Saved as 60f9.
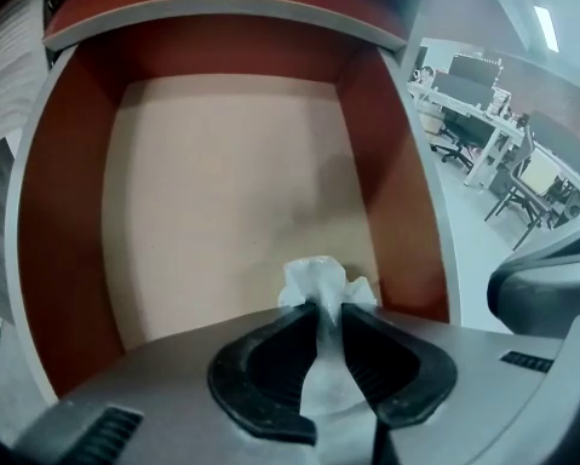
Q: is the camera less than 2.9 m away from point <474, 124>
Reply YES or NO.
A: YES
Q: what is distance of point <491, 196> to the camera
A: About 1.25 m
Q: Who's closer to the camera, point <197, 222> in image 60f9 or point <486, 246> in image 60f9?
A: Point <197, 222> in image 60f9
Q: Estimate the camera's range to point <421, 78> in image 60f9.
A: About 1.47 m
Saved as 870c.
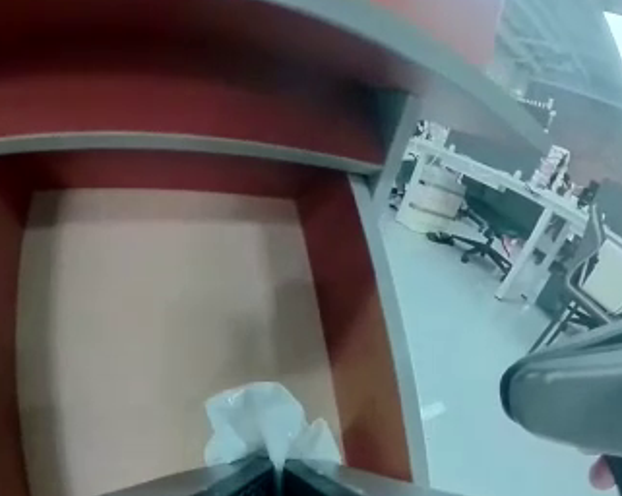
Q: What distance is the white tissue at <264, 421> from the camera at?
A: About 0.09 m
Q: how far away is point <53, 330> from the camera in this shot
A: About 0.10 m
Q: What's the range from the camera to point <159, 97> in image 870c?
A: About 0.10 m
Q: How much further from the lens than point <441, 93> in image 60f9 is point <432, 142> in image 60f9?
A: About 0.69 m
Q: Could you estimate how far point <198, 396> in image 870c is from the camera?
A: About 0.13 m
